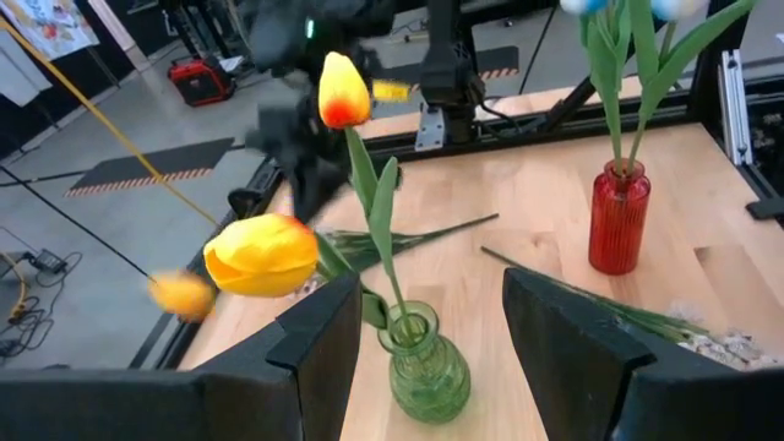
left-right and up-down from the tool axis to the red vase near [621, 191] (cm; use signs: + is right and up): [21.1, -4.7]
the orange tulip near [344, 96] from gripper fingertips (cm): 17.1
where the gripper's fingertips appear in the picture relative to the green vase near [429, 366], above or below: above
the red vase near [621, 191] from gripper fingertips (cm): 35.4
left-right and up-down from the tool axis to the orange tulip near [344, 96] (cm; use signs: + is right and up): [-4.2, 4.6]
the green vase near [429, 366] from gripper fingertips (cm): 24.9
